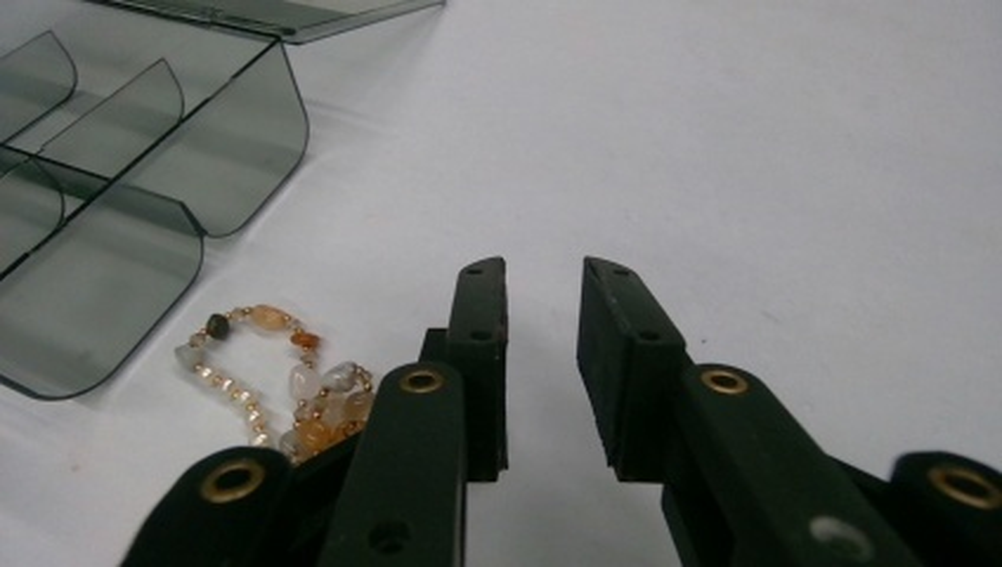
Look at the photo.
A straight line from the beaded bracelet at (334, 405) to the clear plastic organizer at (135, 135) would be 14 cm long.
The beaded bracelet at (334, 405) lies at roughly 14 cm from the camera.
